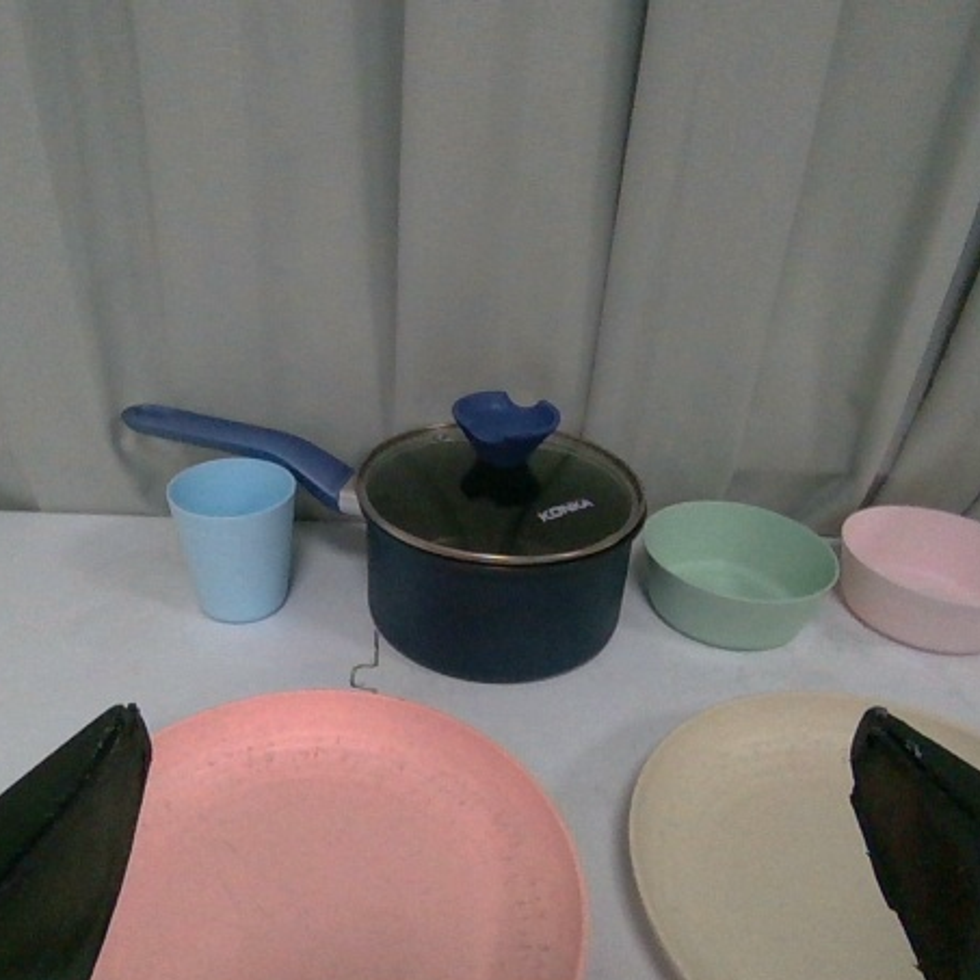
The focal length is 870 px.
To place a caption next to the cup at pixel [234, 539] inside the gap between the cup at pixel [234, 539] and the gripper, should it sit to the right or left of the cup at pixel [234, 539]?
right
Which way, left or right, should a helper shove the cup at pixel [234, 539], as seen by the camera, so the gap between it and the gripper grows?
left
